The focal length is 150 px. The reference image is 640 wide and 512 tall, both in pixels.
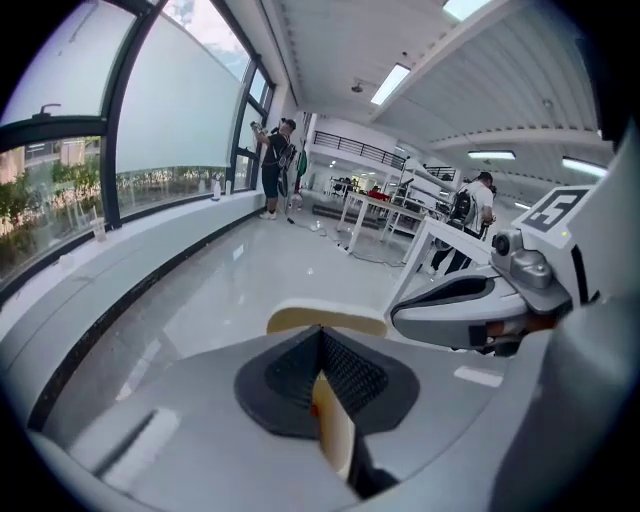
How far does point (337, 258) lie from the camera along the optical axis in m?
1.791

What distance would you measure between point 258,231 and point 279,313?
6.456ft

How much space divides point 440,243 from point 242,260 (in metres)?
2.194

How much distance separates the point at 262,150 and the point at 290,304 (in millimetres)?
3235

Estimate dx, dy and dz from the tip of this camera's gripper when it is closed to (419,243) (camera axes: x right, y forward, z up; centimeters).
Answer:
(52.5, 61.5, 11.0)

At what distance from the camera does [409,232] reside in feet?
12.503

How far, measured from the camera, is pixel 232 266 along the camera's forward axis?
118.3 centimetres

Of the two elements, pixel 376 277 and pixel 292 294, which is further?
pixel 376 277

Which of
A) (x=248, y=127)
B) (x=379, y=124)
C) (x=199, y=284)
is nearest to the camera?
(x=199, y=284)

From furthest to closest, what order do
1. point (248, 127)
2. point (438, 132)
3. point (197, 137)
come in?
point (438, 132) → point (248, 127) → point (197, 137)

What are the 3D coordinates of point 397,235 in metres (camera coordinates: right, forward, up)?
(2.100, 3.826, 0.506)

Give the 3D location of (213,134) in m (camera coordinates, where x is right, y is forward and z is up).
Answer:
(-1.231, 1.257, 1.387)

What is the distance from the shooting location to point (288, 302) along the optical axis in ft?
0.610

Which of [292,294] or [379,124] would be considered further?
[379,124]

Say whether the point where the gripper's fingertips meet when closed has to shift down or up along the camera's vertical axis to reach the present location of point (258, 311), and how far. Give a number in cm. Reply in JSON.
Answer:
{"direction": "down", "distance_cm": 30.7}

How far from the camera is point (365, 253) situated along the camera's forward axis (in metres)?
2.091

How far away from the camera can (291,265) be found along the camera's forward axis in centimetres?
143.5

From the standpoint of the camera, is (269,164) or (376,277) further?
(269,164)

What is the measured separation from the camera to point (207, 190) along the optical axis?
155.6 centimetres

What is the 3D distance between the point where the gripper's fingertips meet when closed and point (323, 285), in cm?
117.9

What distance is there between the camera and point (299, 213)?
331.9cm

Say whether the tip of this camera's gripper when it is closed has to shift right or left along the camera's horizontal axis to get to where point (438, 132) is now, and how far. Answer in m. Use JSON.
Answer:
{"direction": "right", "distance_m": 2.799}

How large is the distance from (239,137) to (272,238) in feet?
5.107

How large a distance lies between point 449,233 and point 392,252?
199.5 cm

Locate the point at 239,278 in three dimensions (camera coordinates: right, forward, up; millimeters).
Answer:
(-623, 1085, -190)

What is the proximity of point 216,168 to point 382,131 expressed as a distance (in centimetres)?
399.4

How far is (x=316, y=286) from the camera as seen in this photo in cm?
123.4
